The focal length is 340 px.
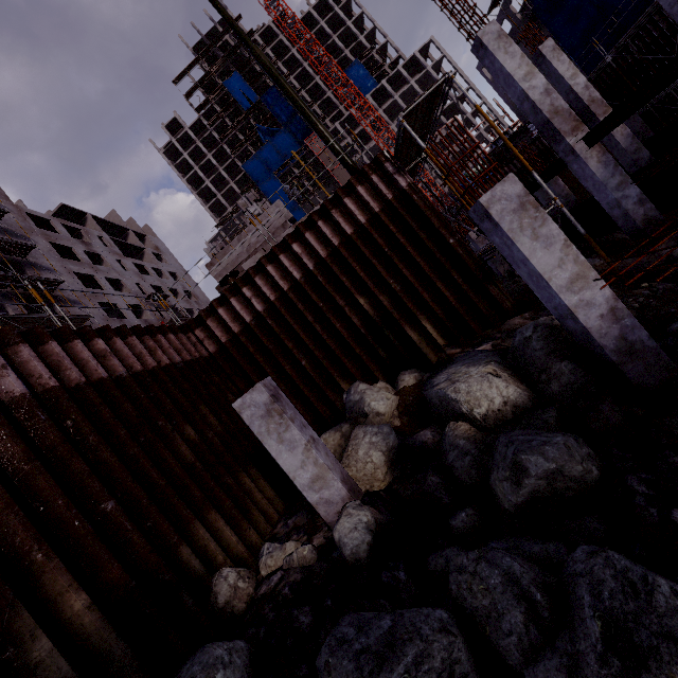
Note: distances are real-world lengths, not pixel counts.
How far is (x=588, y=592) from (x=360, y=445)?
392cm

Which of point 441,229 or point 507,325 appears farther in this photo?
point 441,229

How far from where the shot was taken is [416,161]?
12062 mm

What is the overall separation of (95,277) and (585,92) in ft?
145

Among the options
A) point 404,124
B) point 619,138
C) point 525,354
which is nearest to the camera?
point 525,354

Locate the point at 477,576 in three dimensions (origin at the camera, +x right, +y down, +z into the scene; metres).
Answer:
(1.38, 2.38, 3.39)

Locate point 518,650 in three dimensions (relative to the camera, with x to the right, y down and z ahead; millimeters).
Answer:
(1532, 2662, 2893)

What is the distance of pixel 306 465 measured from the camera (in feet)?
18.1

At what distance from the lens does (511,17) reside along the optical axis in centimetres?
3212

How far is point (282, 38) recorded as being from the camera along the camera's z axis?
236 feet

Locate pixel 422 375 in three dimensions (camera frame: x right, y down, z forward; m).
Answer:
(2.17, 0.95, 8.84)

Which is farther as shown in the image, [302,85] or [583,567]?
[302,85]

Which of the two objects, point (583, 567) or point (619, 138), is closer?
point (583, 567)

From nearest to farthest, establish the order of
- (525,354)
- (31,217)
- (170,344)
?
(525,354) → (170,344) → (31,217)

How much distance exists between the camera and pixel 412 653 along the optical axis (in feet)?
9.51

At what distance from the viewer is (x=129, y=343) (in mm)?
7742

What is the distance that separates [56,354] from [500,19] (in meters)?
46.6

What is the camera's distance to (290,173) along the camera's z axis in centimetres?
7175

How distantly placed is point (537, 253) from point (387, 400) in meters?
4.32

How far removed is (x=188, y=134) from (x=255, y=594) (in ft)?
307

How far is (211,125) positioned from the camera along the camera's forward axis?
74.2 m

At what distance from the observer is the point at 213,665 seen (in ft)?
11.9

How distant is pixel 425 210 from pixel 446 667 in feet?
31.0
